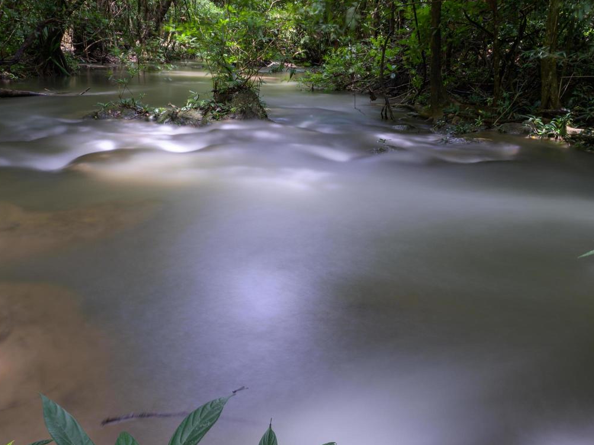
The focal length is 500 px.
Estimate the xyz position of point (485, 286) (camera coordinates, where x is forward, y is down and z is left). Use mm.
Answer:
(3262, 411, -1199)

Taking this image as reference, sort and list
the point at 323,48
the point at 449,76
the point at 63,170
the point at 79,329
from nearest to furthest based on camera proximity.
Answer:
1. the point at 79,329
2. the point at 63,170
3. the point at 449,76
4. the point at 323,48

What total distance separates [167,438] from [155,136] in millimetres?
5880

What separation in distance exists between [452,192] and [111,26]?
11.1 metres

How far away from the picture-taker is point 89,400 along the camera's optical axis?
2.04m

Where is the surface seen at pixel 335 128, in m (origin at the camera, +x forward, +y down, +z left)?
(8.29, -1.52, -0.61)

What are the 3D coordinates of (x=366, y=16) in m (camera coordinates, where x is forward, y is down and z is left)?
(6.92, -2.77, -0.93)

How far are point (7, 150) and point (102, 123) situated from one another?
6.24ft

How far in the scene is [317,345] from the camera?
256 centimetres

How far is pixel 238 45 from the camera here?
781cm

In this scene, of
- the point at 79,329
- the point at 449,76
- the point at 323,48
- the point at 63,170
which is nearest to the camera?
the point at 79,329

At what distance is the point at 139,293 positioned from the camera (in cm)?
300

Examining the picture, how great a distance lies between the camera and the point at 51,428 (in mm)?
861

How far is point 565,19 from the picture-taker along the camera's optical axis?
7309 millimetres

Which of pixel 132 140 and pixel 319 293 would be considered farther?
pixel 132 140

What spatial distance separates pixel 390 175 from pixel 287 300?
10.8 feet

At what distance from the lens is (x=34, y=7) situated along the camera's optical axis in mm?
10591

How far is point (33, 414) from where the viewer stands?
1910 millimetres

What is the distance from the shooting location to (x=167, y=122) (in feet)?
25.9

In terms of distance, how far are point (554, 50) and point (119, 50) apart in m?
7.05

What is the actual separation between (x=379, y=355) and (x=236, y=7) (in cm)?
684

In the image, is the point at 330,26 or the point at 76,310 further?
the point at 330,26

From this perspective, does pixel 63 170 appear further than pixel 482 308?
Yes
